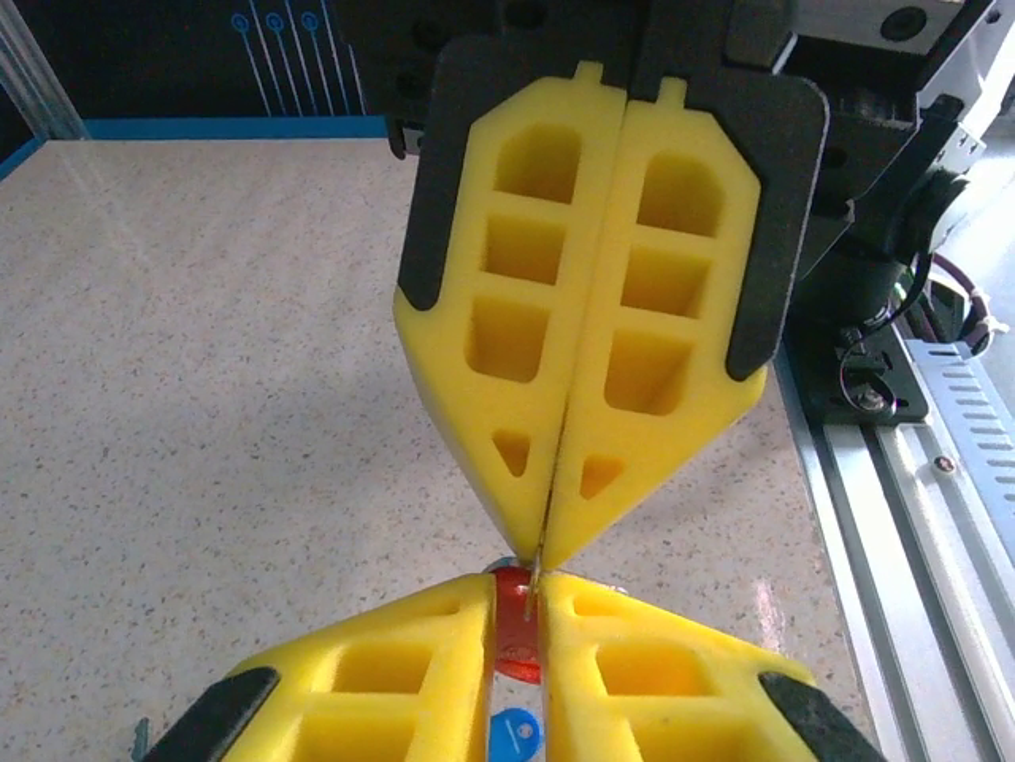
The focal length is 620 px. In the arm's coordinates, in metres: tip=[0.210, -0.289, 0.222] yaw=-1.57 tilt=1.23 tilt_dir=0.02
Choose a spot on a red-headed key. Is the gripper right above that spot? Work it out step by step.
Red-headed key: at (511, 627)
Where the gripper would land: (515, 607)
Offset right in the picture ≈ -0.001 m
Offset up in the picture ≈ 0.000 m
Picture right, in the arm's axes = (cos(yaw), sin(yaw)) = (cos(-1.57), sin(-1.57)) = (0.001, -1.000)
Picture up, in the arm's axes = (-sin(yaw), cos(yaw)) = (1.000, 0.001)
Move = offset right · picture right + offset up · picture up = -0.001 · (0.001, -1.000) + 0.000 · (1.000, 0.001) = (0.000, 0.001) m
Target = tip + move = (0.210, -0.289) + (0.000, 0.001) = (0.210, -0.288) m
Length of the move = √(0.000² + 0.001²) = 0.001 m
Lined up (within 0.02 m)? 0.001 < 0.02, so yes
